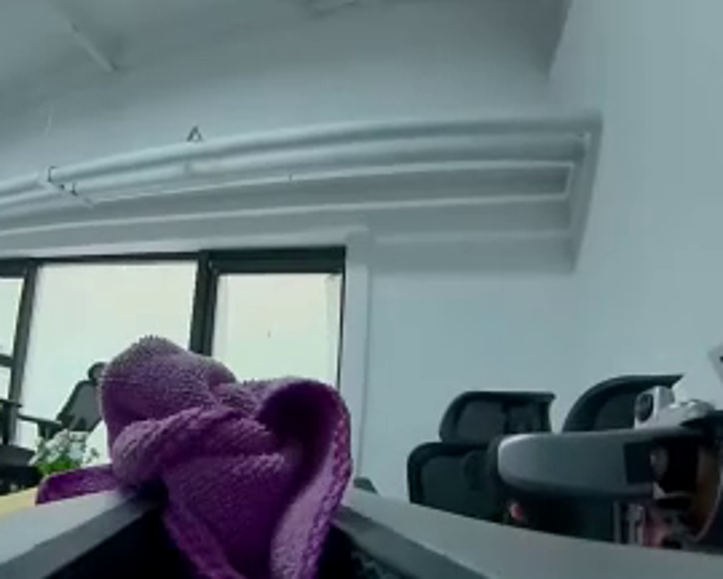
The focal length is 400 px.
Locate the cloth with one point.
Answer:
[228,505]

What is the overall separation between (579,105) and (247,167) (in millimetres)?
1448

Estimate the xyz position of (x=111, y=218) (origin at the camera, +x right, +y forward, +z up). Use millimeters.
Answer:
(-1521, 2149, 456)

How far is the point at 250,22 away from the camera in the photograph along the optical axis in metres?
2.155

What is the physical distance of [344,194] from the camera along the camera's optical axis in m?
2.003

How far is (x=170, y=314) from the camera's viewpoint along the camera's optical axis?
2.339 m

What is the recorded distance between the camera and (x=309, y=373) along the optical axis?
2200 millimetres

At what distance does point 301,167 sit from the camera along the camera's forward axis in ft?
5.759

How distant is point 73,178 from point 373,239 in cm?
157.7

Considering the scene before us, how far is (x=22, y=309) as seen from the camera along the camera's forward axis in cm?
240.8

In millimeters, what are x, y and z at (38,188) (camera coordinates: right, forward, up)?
(-1768, 1744, 590)

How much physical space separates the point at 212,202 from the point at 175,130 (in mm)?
512

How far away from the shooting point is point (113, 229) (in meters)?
2.148

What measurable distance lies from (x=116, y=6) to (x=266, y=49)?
41.90 inches

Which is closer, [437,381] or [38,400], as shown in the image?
[437,381]

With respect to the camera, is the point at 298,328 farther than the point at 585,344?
Yes

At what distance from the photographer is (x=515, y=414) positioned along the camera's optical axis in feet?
3.599
